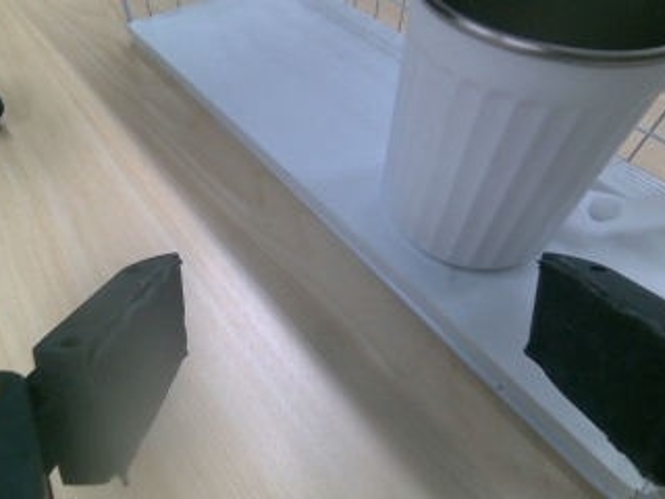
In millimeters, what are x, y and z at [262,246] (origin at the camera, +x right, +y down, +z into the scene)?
(-34, -2, 221)

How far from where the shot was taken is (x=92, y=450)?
0.217ft

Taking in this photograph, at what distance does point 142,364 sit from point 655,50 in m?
0.141

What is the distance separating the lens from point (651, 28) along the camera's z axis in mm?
152

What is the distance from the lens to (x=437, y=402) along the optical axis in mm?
178

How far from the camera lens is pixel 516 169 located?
5.80 inches

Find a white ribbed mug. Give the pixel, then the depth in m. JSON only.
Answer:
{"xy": [520, 134], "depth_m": 0.137}

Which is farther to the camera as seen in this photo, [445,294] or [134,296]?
[445,294]

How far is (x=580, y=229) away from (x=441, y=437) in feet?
0.395

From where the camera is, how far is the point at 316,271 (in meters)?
0.213

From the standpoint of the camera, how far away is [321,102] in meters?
0.272

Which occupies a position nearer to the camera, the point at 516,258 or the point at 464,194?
the point at 464,194

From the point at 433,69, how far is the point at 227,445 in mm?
147

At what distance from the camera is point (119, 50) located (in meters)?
0.326

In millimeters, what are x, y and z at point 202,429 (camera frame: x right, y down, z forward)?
(-49, 67, 167)

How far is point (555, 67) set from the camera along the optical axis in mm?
119

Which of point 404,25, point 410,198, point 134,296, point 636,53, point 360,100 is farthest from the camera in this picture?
point 404,25

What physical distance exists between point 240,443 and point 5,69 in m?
0.313
